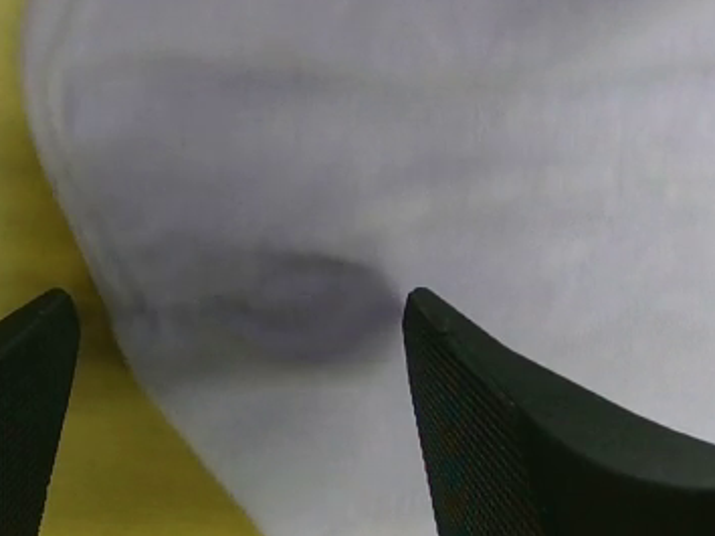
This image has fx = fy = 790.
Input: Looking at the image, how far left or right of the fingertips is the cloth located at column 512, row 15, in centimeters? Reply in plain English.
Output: In the left-right direction, the cloth located at column 512, row 15 is displaced from the claw by 5.2 cm to the right.
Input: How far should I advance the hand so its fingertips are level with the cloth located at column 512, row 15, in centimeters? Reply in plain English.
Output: The axial distance from the jaws to the cloth located at column 512, row 15 is 4.0 cm.
